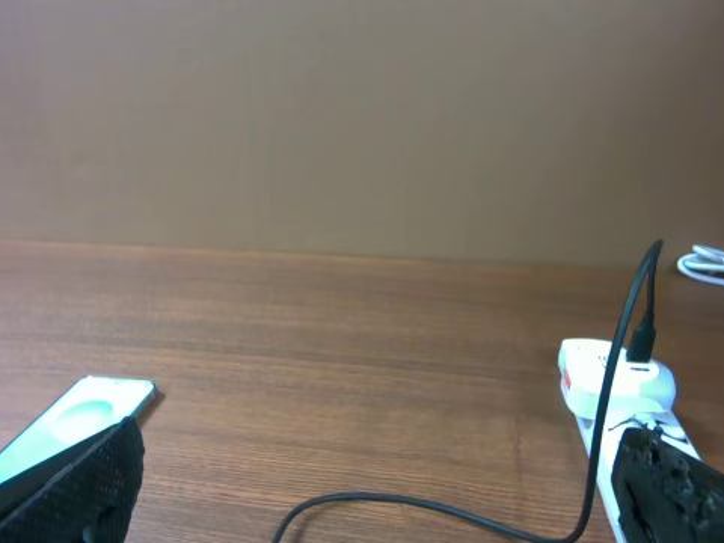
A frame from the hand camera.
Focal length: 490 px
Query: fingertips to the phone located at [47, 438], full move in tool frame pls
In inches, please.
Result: left: 9.3 / down: 7.0 / forward: 7.4
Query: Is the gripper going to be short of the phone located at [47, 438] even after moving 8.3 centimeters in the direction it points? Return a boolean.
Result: true
